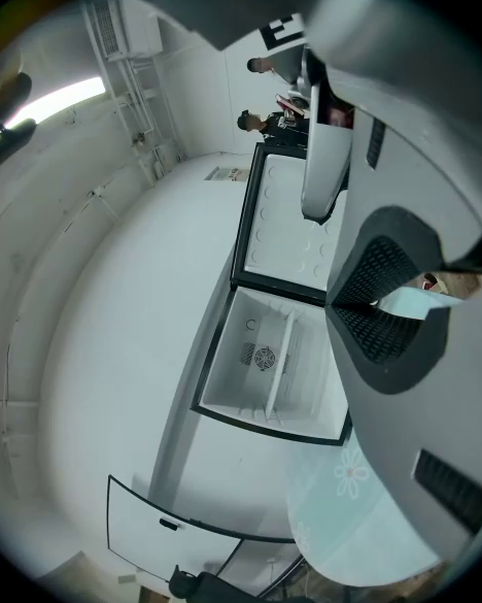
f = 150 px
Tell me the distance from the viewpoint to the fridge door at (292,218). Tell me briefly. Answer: It's 37.3 centimetres away.
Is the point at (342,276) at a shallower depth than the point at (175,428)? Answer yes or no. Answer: Yes.
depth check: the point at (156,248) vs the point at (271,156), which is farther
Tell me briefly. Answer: I think the point at (156,248).
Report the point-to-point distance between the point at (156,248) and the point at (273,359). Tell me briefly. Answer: They're about 131.4 centimetres apart.
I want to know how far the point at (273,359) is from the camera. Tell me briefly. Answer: Looks like 59.6 centimetres.
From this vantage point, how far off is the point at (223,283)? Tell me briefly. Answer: Depth: 114.7 centimetres.
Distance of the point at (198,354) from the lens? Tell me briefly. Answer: About 97.8 centimetres from the camera.
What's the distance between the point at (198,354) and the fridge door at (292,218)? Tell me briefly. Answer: Best guess: 93.0 centimetres.
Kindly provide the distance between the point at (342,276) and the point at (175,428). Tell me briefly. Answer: Looks like 124.7 centimetres.
